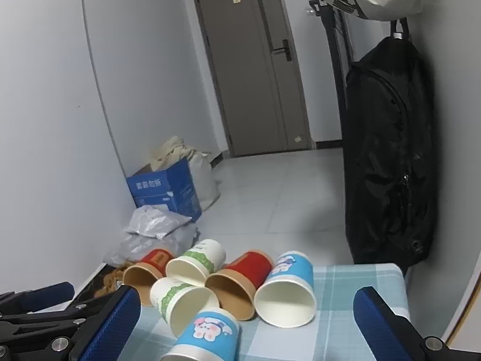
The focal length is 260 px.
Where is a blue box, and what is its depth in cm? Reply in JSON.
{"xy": [170, 185], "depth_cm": 127.2}
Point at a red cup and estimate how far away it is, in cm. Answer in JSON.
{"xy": [235, 299], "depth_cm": 33.5}
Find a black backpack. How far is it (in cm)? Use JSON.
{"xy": [388, 121], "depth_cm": 30.8}
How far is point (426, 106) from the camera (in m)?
0.30
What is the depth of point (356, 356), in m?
0.22
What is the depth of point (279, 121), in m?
2.34
